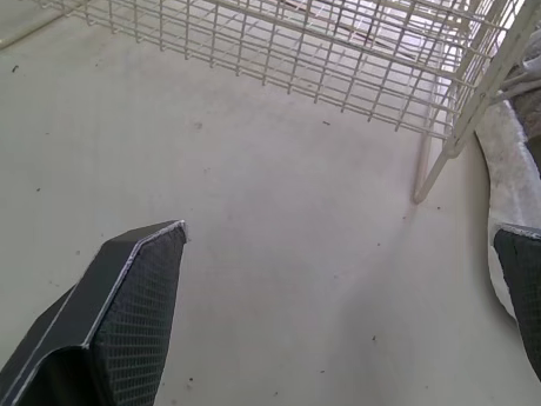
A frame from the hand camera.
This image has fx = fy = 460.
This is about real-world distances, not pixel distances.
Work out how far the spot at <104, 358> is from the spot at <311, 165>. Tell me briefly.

It comes to 17.3cm.

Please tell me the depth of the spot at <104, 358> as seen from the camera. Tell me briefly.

Estimated at 6.2cm.

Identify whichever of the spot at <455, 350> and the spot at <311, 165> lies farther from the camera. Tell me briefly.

The spot at <311, 165> is more distant.

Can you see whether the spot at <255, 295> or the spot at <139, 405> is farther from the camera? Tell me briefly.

The spot at <255, 295>, I'd say.

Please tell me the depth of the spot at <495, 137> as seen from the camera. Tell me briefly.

The spot at <495, 137> sits about 25.1cm away.

